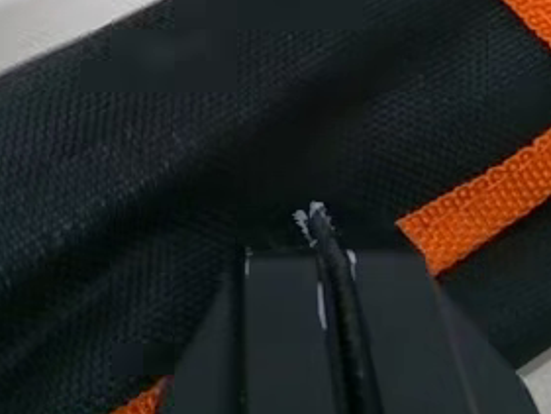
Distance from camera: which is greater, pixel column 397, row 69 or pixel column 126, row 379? Pixel column 397, row 69.
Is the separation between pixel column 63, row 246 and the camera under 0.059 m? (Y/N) N.
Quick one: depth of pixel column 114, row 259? 0.096 m.
